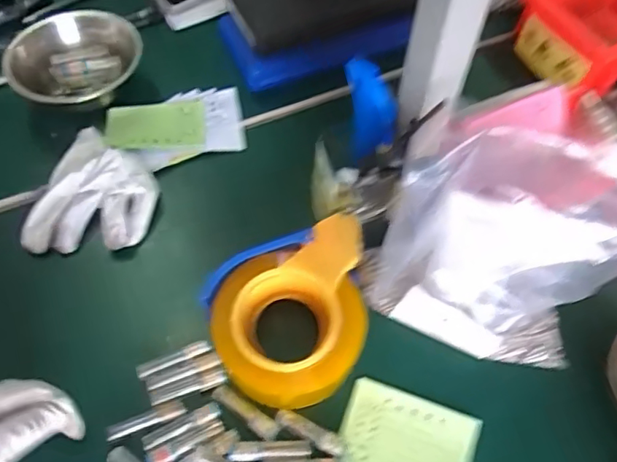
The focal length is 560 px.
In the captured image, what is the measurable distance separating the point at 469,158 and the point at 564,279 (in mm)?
127

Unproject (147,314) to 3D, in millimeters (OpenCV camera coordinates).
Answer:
(-140, 73, 486)

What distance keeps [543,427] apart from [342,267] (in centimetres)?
24.7

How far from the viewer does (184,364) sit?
43.8cm

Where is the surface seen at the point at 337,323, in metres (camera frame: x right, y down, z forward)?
(0.022, 0.070, 0.418)

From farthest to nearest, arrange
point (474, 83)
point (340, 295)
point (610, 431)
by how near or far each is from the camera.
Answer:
point (474, 83) → point (610, 431) → point (340, 295)

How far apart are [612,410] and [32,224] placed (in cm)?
52.8

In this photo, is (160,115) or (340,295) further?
(160,115)

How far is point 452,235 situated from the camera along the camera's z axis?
42.4cm

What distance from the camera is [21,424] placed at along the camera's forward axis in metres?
0.357

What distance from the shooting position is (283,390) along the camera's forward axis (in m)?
0.407

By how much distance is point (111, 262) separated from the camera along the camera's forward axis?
0.492 m

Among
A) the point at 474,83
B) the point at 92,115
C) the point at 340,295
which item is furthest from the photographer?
the point at 474,83

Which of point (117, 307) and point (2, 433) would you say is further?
point (117, 307)

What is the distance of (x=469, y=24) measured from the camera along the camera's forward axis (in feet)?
1.105

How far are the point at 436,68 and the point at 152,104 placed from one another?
316 mm

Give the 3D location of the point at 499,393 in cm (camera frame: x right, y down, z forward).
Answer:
(17.8, 15.2, 52.2)

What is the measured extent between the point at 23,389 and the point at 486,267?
339 mm

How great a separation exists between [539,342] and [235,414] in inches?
9.77

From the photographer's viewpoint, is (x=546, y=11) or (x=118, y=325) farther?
(x=546, y=11)

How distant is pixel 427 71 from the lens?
364 millimetres

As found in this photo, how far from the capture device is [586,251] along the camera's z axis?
1.273 feet

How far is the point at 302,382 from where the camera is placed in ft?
1.322
